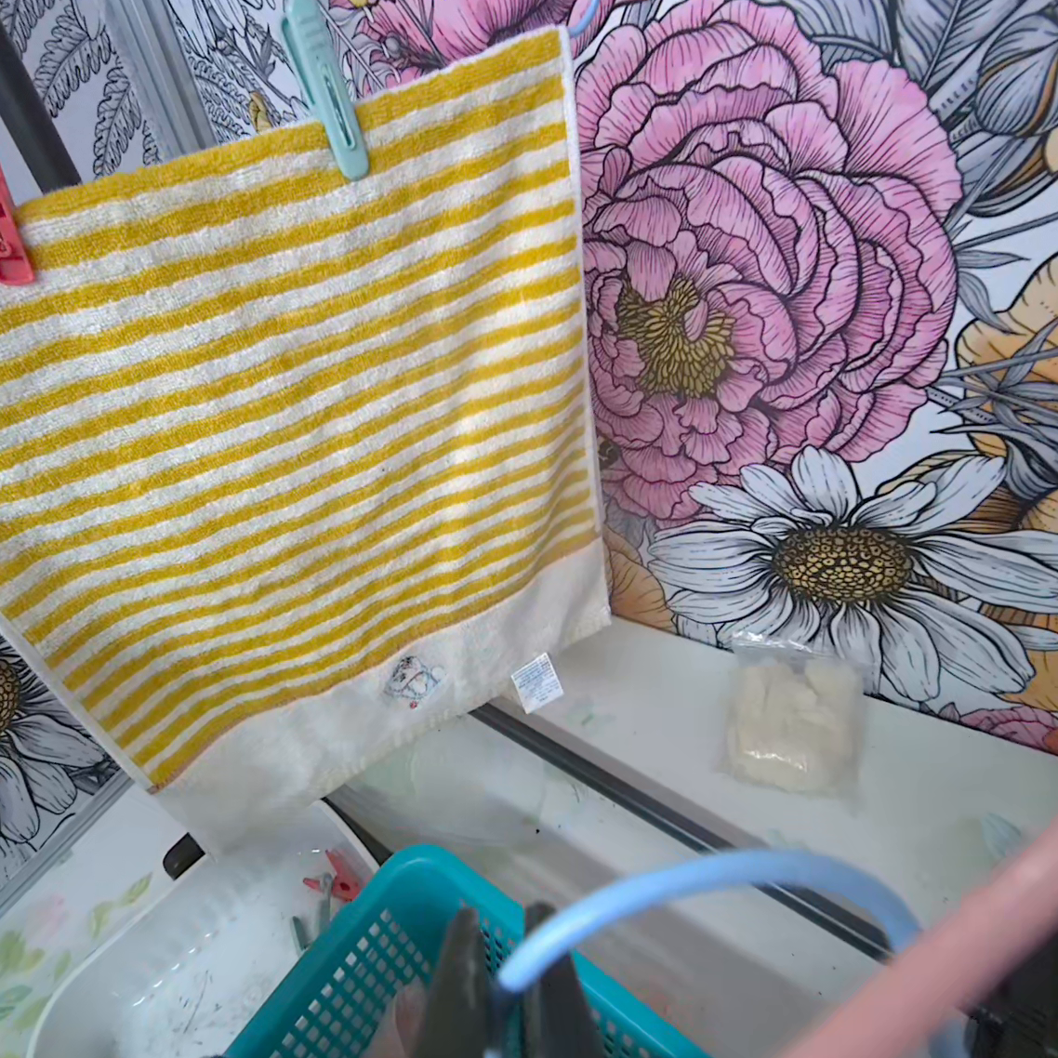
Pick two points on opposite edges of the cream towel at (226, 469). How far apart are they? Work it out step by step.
Actual size ≈ 35.6 cm
Edges: (130, 174), (330, 788)
Size in the image = √((330 − 130)² + (788 − 174)²) = 646 px
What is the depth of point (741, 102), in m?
0.379
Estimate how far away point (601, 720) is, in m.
0.609
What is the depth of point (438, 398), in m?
0.351
